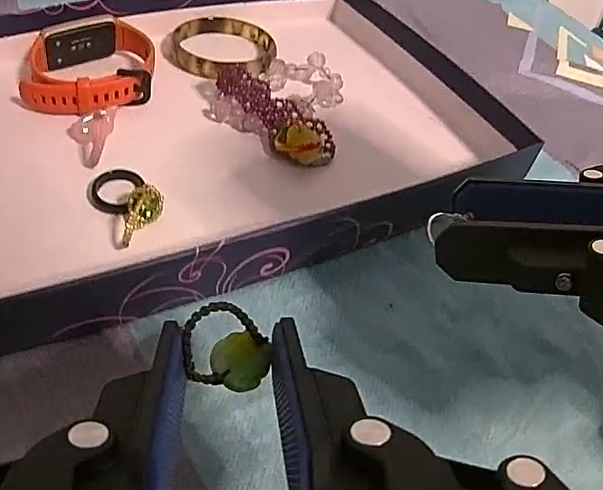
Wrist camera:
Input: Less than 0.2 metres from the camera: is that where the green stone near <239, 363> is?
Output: yes
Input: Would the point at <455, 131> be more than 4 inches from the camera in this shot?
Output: yes
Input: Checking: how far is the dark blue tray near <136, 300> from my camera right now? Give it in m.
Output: 0.155 metres
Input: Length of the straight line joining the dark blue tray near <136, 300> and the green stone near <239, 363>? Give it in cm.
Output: 5.1 centimetres
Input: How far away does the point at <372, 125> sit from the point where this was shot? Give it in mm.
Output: 263 millimetres
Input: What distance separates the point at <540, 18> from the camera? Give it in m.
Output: 0.466 metres
